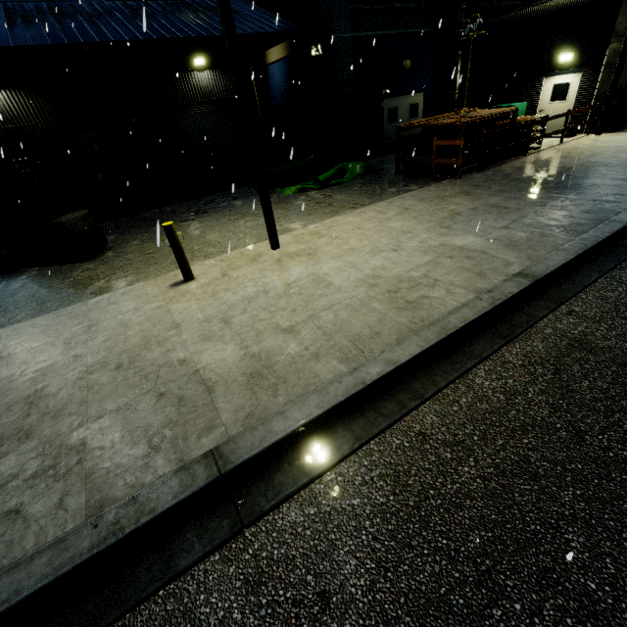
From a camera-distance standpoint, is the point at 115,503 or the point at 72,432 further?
the point at 72,432

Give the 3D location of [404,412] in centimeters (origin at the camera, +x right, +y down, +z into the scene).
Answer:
(97, 106, 336)

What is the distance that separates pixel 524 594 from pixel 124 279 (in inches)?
329

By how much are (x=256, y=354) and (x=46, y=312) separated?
5.34 m

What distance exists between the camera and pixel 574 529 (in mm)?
2365

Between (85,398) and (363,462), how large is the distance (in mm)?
3483

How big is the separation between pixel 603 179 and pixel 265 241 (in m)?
9.02

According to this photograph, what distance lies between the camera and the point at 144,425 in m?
3.43

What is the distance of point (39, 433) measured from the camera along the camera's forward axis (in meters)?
3.54

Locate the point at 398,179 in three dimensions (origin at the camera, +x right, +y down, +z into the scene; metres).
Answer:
(3.26, -5.15, 12.06)

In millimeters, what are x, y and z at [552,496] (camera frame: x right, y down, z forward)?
(1956, 1498, 2570)

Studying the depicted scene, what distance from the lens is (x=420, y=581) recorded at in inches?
88.1

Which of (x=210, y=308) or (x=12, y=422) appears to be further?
(x=210, y=308)

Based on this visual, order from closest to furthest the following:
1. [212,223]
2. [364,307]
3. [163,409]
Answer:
[163,409], [364,307], [212,223]

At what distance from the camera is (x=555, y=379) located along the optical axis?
3.52 meters

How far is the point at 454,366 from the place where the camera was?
3.79 metres

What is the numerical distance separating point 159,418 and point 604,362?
512 cm

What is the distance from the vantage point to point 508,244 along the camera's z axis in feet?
19.3

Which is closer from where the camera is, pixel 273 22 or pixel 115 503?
pixel 115 503

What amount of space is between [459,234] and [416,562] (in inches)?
235

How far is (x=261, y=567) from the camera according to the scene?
95.8 inches

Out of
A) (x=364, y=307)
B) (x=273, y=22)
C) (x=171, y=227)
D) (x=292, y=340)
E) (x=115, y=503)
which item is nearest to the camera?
(x=115, y=503)

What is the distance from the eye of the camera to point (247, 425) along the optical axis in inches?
128
